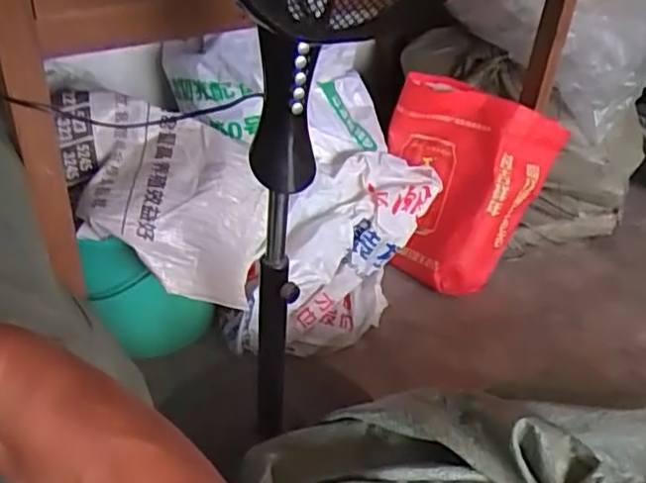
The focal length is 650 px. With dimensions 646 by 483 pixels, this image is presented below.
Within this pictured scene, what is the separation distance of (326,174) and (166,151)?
0.954 feet

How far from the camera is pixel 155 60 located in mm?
1203

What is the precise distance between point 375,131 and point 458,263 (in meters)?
0.314

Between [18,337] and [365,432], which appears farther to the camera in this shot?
[365,432]

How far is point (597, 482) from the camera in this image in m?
0.716

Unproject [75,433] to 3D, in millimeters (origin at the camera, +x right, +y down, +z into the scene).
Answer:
(-126, 98, 333)

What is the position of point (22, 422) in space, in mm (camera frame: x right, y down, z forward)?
(-153, 92, 333)

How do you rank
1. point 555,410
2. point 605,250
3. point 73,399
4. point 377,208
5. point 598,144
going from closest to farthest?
point 73,399 < point 555,410 < point 377,208 < point 598,144 < point 605,250

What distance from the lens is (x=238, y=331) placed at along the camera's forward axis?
3.814 feet

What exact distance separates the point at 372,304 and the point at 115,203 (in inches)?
19.86

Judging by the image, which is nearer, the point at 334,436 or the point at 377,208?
the point at 334,436

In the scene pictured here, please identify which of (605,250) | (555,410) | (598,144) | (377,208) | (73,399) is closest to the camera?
(73,399)

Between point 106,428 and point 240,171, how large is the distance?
2.356 ft

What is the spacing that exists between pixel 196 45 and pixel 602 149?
2.748 feet

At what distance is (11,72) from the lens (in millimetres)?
666

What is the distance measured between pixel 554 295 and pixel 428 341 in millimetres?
327

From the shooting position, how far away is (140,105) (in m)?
0.989

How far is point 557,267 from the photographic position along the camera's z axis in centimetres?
145.9

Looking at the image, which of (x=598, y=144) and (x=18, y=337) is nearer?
(x=18, y=337)

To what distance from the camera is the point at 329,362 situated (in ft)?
3.881

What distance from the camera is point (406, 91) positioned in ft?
4.122

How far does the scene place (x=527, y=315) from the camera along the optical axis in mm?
1294

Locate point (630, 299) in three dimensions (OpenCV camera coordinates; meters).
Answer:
(0.647, 0.122, 1.371)
